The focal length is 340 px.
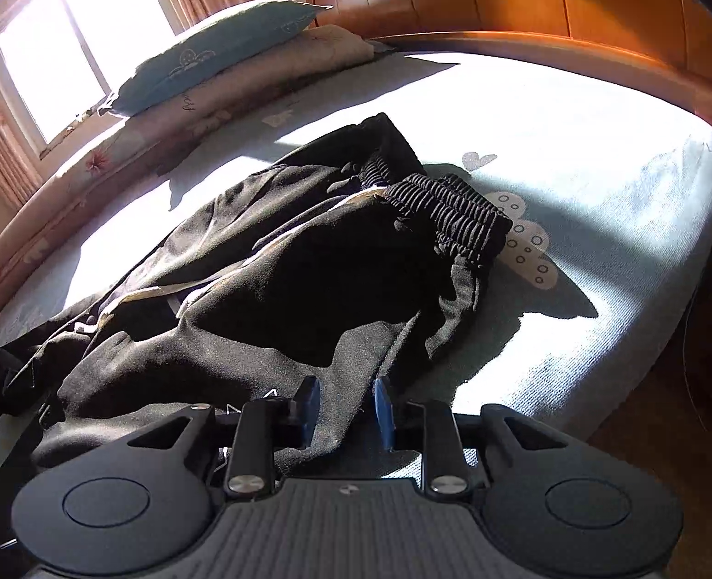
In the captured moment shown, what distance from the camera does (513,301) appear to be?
16.6 cm

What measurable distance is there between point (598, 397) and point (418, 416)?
0.10 metres

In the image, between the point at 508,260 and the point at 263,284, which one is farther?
the point at 508,260

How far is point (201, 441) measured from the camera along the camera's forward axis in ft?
0.23

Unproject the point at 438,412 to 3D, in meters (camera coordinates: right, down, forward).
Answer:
(0.022, 0.033, 0.086)

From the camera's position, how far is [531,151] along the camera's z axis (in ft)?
0.83

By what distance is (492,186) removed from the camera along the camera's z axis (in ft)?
0.77

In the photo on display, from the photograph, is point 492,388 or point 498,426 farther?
point 492,388

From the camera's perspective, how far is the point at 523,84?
1.200 feet

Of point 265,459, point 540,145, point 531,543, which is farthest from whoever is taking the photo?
point 540,145

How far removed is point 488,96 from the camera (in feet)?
1.18

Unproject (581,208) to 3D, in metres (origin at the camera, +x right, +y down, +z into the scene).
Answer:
(0.152, -0.056, 0.191)

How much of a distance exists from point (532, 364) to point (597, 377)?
34 mm

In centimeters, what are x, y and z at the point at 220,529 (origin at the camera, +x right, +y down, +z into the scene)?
(-2.1, 3.7, 4.0)

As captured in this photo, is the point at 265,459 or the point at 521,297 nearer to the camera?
the point at 265,459

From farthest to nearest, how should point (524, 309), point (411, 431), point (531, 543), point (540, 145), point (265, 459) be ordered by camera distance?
1. point (540, 145)
2. point (524, 309)
3. point (411, 431)
4. point (265, 459)
5. point (531, 543)

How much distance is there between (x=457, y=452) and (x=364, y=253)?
114mm

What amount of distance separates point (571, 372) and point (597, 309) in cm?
4.0

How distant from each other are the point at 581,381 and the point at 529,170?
17.6 centimetres

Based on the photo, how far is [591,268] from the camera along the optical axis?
6.34 inches

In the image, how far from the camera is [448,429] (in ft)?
0.25

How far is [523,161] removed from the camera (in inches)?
9.66

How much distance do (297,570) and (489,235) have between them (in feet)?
0.46
